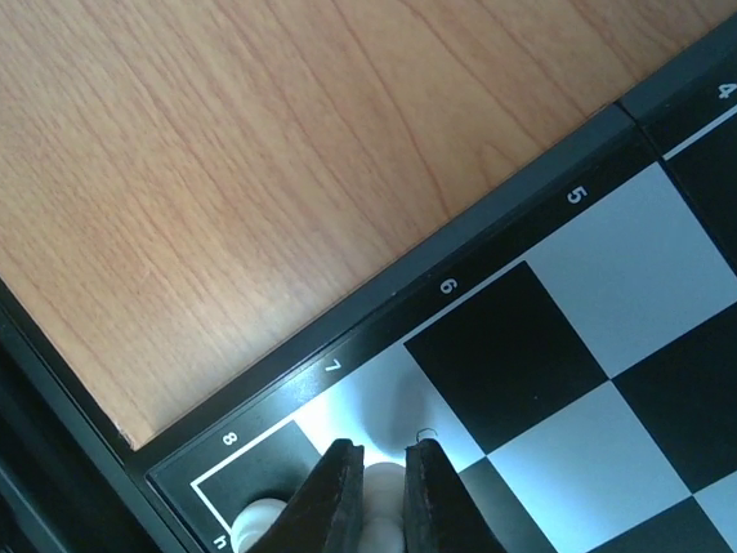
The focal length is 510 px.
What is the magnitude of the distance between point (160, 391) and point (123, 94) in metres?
0.078

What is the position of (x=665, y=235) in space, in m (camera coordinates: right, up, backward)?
(0.059, 0.008, -0.099)

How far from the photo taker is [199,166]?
0.129 metres

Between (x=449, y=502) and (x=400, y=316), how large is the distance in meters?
0.050

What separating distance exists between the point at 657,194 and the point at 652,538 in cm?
7.5

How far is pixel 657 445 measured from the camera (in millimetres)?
104

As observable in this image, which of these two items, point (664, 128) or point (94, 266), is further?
point (94, 266)

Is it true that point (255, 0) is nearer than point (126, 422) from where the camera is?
Yes

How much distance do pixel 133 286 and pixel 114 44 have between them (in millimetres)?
61

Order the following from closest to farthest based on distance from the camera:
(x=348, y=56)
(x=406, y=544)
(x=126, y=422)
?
(x=406, y=544)
(x=348, y=56)
(x=126, y=422)

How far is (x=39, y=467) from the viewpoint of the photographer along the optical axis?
16.5 centimetres

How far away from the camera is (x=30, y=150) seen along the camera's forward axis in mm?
135

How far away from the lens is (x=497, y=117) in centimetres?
11.6

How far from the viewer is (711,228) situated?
97mm

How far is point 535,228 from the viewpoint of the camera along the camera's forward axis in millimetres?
103

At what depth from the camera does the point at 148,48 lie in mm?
126

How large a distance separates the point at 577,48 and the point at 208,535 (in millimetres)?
145

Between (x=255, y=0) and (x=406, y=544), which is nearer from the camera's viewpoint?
(x=406, y=544)

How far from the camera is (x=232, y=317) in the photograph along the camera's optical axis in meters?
0.133

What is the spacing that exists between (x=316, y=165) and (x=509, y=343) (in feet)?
0.203

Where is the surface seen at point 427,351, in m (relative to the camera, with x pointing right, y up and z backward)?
(0.013, -0.016, -0.110)

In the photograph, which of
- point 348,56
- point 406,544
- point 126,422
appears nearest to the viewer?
point 406,544

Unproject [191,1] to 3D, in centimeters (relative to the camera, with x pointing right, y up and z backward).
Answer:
(-4.3, 6.6, -12.3)
